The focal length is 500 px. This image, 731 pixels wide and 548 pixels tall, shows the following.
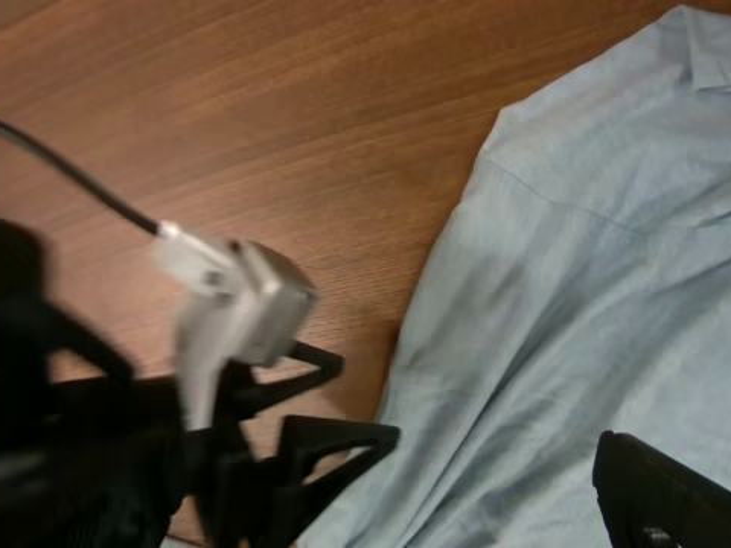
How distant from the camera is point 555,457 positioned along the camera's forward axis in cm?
29.7

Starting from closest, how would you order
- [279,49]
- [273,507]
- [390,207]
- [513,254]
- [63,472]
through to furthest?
[63,472] → [273,507] → [513,254] → [390,207] → [279,49]

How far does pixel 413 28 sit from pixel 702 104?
0.20 m

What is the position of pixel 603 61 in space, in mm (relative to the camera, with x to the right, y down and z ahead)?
(153, -137, 308)

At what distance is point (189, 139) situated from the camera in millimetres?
425

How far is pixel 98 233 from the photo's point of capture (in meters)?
0.45

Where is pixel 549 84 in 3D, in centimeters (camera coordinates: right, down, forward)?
(12.2, -12.6, 32.0)

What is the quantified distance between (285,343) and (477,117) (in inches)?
8.54

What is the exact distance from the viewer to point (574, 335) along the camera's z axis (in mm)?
301

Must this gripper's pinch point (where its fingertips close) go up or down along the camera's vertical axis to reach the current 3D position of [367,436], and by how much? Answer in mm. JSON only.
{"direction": "down", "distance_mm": 44}

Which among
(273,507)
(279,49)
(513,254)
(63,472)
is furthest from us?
(279,49)

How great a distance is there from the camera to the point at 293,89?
39.4 cm

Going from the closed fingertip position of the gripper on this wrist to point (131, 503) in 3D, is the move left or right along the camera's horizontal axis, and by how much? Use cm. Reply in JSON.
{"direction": "left", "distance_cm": 4.1}

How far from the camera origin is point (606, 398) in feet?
0.95

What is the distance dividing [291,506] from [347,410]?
13.5cm

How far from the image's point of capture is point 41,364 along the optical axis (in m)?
0.17

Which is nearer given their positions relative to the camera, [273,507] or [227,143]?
[273,507]

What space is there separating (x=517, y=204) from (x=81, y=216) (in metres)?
0.38

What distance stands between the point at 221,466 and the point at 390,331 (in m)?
0.17

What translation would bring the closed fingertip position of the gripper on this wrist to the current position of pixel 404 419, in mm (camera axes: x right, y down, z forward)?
(22, 63, 236)

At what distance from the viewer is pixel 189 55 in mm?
436

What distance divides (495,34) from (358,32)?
0.11 meters

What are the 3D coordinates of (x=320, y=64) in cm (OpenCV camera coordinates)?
(-3.5, -16.4, 38.8)

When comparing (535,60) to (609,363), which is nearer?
(609,363)

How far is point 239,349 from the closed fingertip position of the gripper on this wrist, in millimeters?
122

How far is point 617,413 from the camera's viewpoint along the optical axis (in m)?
0.29

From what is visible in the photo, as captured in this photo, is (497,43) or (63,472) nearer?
(63,472)
